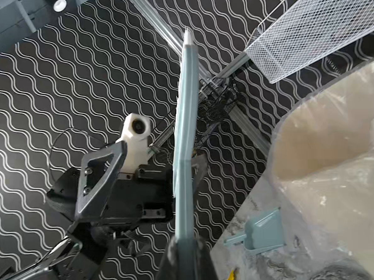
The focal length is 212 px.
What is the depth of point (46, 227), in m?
0.656
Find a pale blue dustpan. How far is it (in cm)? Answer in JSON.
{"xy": [263, 231], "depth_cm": 63.1}
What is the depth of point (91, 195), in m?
0.204
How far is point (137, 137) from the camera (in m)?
0.304
